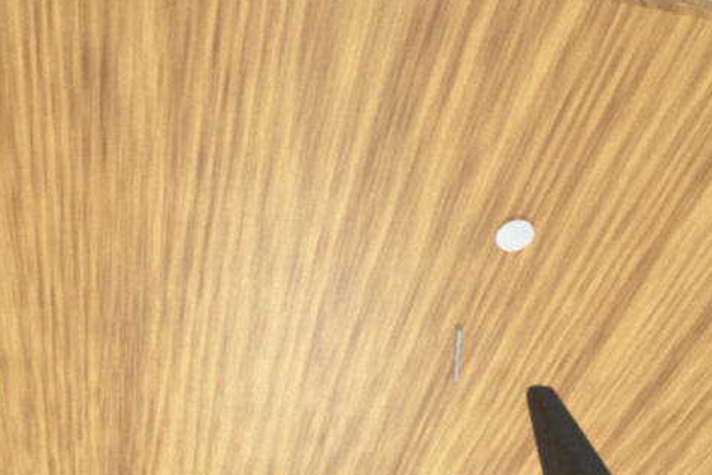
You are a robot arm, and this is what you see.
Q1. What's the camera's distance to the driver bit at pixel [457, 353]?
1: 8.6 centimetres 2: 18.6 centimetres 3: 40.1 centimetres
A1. 3

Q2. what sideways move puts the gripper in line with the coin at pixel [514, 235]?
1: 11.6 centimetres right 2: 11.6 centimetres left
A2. 1

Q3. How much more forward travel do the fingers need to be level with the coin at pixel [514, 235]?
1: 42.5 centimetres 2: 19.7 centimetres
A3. 2

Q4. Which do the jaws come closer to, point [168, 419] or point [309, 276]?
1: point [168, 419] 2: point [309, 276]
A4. 2

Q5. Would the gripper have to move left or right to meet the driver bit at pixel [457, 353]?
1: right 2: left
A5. 1

